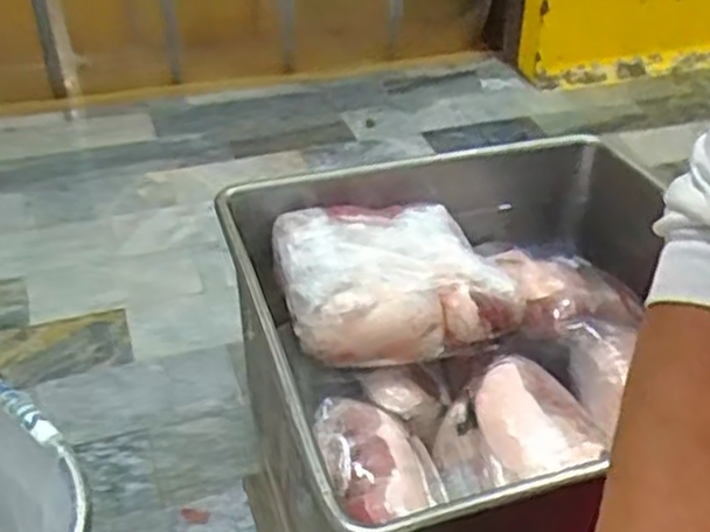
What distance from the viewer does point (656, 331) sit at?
0.381 m

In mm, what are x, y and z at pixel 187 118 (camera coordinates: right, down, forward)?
(-495, -438, 2513)

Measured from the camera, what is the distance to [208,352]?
6.044 feet

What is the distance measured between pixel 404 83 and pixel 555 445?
1.957 m

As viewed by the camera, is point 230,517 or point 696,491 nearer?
point 696,491

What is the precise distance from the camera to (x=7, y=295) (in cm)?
192.6

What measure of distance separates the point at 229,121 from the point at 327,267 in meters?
1.508

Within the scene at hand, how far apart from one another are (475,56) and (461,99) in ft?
0.829

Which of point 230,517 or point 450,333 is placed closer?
point 450,333

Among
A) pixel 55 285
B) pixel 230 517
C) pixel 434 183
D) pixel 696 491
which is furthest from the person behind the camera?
pixel 55 285

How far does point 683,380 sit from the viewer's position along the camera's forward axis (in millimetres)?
366

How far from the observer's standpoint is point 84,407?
1674mm

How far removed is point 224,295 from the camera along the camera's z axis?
1.974 metres

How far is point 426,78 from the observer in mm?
2748

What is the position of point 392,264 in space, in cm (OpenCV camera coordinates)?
(5.1, -0.2, 111.4)

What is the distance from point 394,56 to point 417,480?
217.0cm

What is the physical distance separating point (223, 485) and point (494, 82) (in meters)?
1.684

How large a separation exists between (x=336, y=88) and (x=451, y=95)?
0.377 meters

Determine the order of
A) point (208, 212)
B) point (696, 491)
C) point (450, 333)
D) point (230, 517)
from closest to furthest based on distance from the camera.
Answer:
point (696, 491), point (450, 333), point (230, 517), point (208, 212)

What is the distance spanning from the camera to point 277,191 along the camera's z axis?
48.15 inches

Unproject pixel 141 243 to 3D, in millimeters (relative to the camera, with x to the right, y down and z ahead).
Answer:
(-523, -56, 2083)

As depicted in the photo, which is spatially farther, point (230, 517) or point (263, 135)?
point (263, 135)

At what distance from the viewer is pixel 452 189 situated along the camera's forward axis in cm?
128.2
